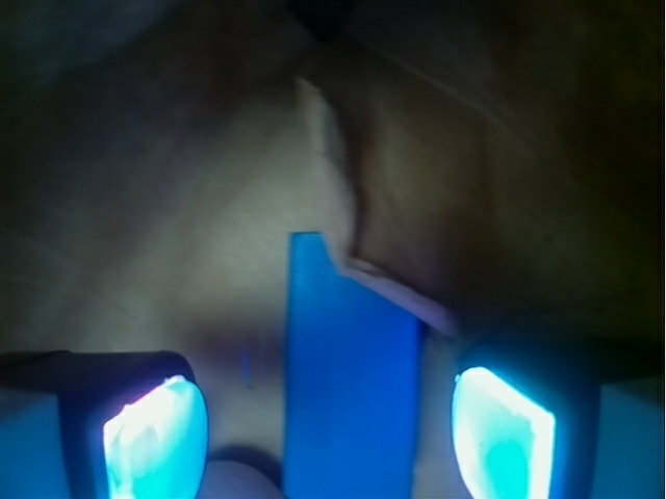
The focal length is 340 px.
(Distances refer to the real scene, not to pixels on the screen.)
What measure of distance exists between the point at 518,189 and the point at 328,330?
0.186 feet

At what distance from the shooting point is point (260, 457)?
0.09 meters

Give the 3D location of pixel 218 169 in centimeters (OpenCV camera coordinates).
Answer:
(-2.6, -2.3, 9.1)

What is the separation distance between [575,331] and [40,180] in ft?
0.44

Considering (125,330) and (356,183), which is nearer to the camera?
(356,183)

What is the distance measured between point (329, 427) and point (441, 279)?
4.1 centimetres

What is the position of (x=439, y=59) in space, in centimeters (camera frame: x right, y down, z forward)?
(2.8, -4.4, 7.5)

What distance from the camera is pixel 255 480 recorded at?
0.284 feet

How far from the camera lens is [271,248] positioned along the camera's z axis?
0.09m

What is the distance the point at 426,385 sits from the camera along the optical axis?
0.09 metres

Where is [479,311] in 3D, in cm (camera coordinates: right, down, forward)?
(4.0, 1.4, 8.2)

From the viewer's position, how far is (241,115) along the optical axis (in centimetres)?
8.9

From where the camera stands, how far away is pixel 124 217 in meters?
0.09

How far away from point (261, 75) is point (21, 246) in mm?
73

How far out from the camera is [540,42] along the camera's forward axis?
0.07 meters

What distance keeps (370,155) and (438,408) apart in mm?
64

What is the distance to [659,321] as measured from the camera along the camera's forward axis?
0.252 feet

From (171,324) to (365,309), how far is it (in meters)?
0.06

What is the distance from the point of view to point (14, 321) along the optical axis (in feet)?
0.28

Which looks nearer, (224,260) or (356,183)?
(356,183)
